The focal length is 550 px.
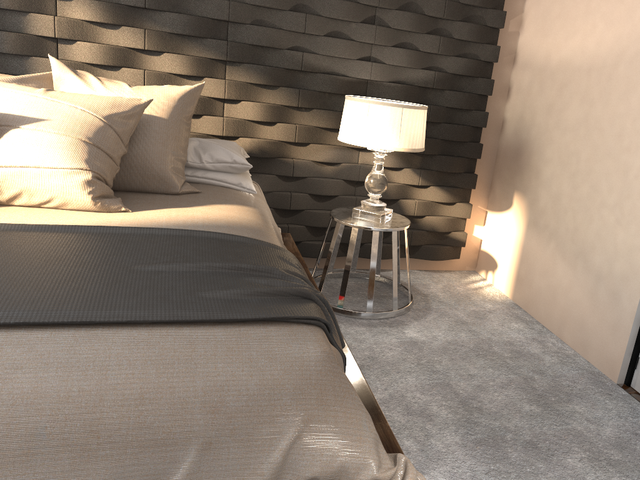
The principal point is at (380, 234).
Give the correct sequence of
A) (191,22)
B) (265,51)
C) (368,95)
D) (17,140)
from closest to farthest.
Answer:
1. (17,140)
2. (191,22)
3. (265,51)
4. (368,95)

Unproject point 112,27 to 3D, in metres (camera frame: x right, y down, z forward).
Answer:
(-1.33, -1.03, 2.74)

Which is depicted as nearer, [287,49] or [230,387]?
[230,387]

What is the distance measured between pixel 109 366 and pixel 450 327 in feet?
6.60

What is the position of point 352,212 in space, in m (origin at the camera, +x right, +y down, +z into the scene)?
(-0.16, -0.12, 3.07)

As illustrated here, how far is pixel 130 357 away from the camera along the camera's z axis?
1.17 m

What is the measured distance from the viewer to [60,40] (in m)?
2.70

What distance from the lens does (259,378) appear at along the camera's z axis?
1217mm

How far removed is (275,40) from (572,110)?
5.36 ft

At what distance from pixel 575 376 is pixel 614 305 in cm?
38

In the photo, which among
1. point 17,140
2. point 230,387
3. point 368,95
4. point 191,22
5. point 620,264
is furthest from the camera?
point 368,95

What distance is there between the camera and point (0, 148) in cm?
185

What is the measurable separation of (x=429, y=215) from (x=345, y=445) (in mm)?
2457

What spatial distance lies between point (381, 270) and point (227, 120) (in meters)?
1.36

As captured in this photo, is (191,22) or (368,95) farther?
(368,95)

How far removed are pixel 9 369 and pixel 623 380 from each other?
2.40 m

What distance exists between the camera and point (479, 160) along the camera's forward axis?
144 inches

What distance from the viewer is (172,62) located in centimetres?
285

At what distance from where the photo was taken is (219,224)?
2047mm

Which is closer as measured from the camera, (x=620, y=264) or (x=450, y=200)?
(x=620, y=264)

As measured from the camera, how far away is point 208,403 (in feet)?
3.76

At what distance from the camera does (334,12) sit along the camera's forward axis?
301 cm

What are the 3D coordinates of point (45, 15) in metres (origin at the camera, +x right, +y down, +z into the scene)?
(-1.59, -1.04, 2.62)
